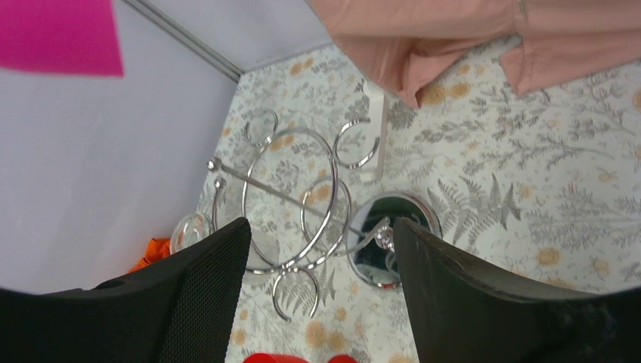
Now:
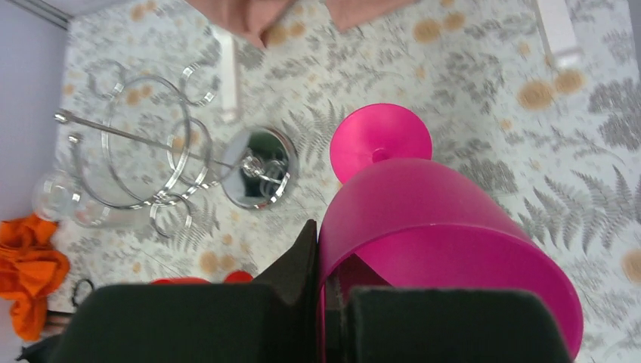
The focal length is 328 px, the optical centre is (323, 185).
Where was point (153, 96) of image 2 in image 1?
[294, 145]
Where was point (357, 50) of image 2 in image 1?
[541, 118]
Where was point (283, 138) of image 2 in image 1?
[428, 210]
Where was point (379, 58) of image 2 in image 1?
[572, 130]
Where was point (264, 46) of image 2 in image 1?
[418, 106]
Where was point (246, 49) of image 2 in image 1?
[397, 107]
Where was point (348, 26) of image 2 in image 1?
[529, 89]
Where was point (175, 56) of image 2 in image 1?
[323, 109]
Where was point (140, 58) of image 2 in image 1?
[290, 109]
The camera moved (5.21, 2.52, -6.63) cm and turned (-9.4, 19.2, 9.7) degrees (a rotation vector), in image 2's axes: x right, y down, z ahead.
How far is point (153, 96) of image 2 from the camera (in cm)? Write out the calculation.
In image 1: (294, 145)
Lens distortion: small
Without the rotation = (294, 145) rotated by (9.4, -19.2, -9.7) degrees = (160, 98)
Disparity in x = 160 - 153 = 7 px, too small to triangulate
Depth by eye ~ 68.3 cm
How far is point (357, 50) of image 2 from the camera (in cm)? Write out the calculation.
In image 1: (541, 118)
Lens distortion: small
Without the rotation = (541, 118) rotated by (9.4, -19.2, -9.7) degrees = (398, 49)
Disparity in x = 398 - 357 = 41 px
Pixels from centre = 398 - 323 = 75 px
Depth = (focal length * move right - pixels from centre * move ahead) / disparity = (328 * 5.21 - 75 * (-6.63)) / 41 = (1708.88 - (-497.25)) / 41 = 2206.13 / 41 = 53.8 cm
